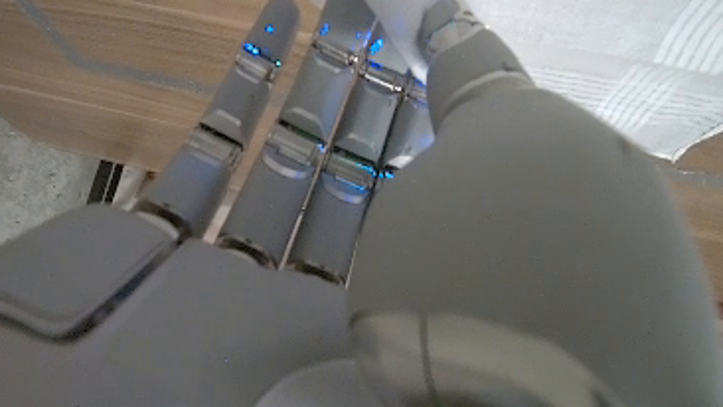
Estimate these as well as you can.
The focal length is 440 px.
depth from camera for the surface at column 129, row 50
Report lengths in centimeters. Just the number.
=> 32.5
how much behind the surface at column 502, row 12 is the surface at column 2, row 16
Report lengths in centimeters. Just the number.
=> 7.5
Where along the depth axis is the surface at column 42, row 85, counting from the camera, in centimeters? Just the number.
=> 39.6
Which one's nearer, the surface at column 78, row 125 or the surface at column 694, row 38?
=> surface at column 694, row 38
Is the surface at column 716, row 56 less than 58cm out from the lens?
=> Yep.
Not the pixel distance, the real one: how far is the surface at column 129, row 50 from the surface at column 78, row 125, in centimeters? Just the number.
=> 20.7
